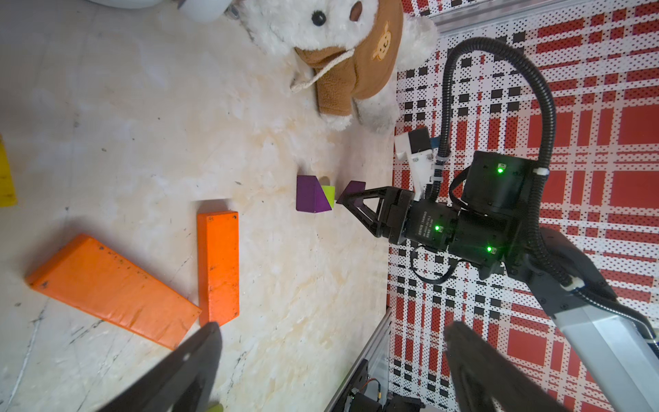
Q: 6.4 cm forward along the gripper axis — would that still leave it short of the orange bar @ column 88, row 276? Return a boolean.
A: false
Q: Does the orange bar @ column 88, row 276 lie left or right of the jaws? Reply in plain English.
A: Left.
